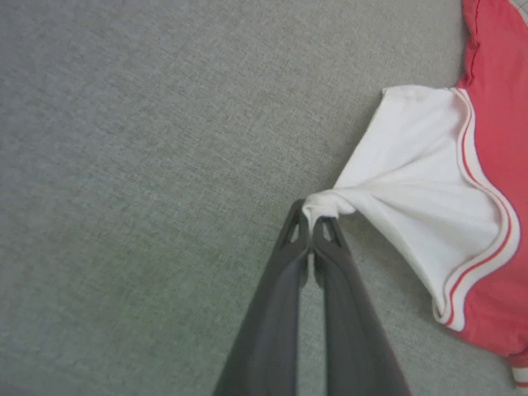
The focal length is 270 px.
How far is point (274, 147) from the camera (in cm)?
13.2
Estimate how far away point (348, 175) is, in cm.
13.3
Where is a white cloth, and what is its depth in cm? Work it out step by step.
Position in the image: (402, 183)
Edge pixels: (359, 142), (494, 238)
Span in pixels = √((494 − 359)² + (238 − 142)²) = 166 px
Real span ≈ 8.9 cm
Distance = focal length × real span / span in pixels = 270 × 8.9 / 166 = 14.5 cm
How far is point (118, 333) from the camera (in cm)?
9.7
